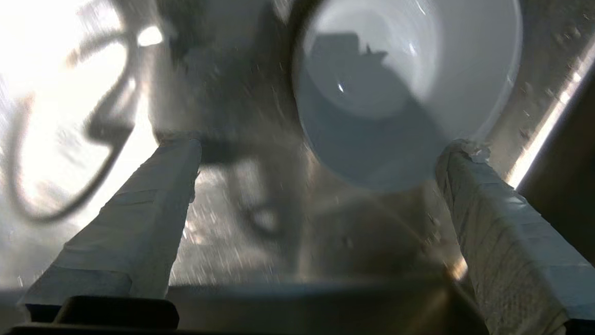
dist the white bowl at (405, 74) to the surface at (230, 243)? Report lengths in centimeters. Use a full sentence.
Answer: Going straight from the white bowl at (405, 74) to the surface at (230, 243) covers 15.7 centimeters.
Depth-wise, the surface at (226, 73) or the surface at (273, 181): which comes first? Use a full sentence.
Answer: Of the surface at (273, 181) and the surface at (226, 73), the one nearer the lens is the surface at (226, 73).
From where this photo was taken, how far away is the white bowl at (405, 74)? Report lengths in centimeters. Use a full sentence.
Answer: The white bowl at (405, 74) lies at roughly 20.6 centimeters from the camera.
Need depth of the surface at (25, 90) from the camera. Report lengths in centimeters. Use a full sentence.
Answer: The photo places the surface at (25, 90) at a depth of 15.0 centimeters.
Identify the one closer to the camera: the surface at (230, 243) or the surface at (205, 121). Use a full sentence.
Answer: Between the surface at (230, 243) and the surface at (205, 121), the one more in the foreground is the surface at (205, 121).
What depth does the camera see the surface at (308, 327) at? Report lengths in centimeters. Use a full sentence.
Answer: The surface at (308, 327) appears at a camera distance of 24.1 centimeters.
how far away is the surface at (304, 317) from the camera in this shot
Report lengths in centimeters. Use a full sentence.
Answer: The z-distance from the camera to the surface at (304, 317) is 24.5 centimeters.
